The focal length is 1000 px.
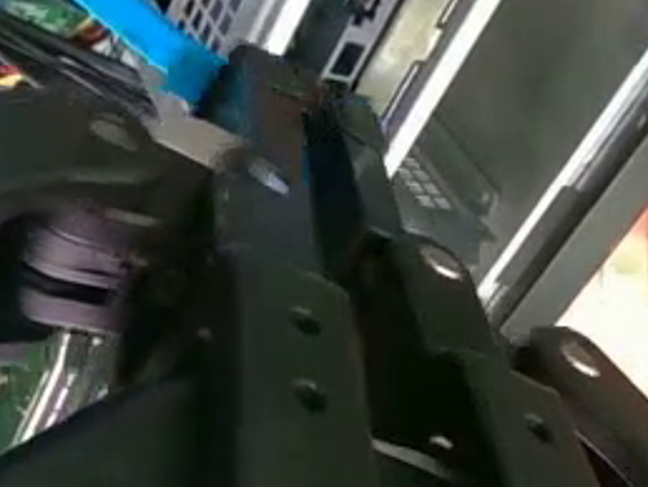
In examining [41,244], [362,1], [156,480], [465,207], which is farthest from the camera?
[465,207]

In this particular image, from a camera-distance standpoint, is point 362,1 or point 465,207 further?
point 465,207

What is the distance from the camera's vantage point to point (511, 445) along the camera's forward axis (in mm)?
91

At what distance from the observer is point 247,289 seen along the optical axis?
0.091 m

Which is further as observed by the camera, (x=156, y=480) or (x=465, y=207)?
(x=465, y=207)

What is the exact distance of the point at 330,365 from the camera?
3.47 inches

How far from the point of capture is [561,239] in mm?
253

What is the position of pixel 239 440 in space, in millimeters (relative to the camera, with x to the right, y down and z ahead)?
(-6, 14, 74)

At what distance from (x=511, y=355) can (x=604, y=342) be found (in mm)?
470

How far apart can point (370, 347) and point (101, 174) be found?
0.126 ft

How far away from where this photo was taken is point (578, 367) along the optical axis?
12.1 cm

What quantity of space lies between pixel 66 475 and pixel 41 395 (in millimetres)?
289

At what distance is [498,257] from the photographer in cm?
25.8

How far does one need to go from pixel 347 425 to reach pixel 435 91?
152mm

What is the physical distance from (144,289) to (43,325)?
12 mm

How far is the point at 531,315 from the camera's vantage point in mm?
266

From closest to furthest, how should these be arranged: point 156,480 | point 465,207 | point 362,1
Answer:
point 156,480, point 362,1, point 465,207

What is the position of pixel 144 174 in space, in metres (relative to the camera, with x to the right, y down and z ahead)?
(-0.020, -0.008, 0.107)

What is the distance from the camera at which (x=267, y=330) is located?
0.287 ft

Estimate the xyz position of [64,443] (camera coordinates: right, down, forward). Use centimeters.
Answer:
(-2.0, 1.5, 7.5)

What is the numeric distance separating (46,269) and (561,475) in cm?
5.5

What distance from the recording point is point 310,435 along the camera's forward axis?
78mm
